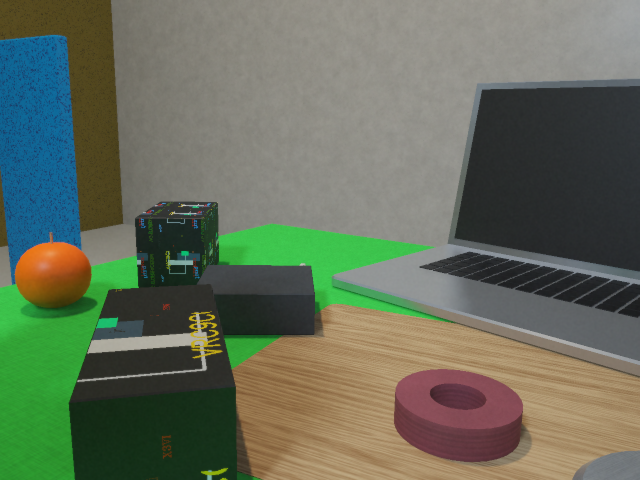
For the roll of tape near (458,427), the width is 7 centimeters.
When the box near (155,390) and the roll of tape near (458,427) are compared by camera distance, the farther is the roll of tape.
Straight-line distance, the box near (155,390) to the laptop near (537,225): 56 centimeters.
